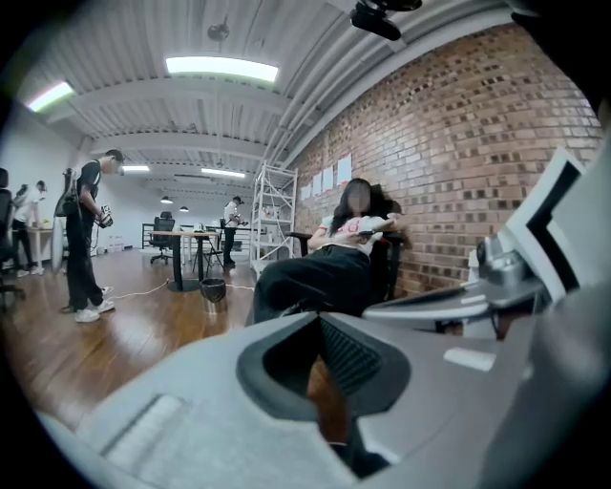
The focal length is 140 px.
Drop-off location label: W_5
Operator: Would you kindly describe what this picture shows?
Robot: A fisheye view of a workspace where a person with long dark hair reclines in a chair near the camera while other people stand in the background, with grey equipment in the foreground.
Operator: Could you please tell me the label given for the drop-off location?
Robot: W_5
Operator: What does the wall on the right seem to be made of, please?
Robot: Brick
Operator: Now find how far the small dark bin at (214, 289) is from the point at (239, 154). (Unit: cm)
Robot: about 283 cm
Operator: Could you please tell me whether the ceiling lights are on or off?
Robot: The ceiling lights are on.
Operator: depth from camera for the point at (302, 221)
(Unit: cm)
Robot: about 207 cm
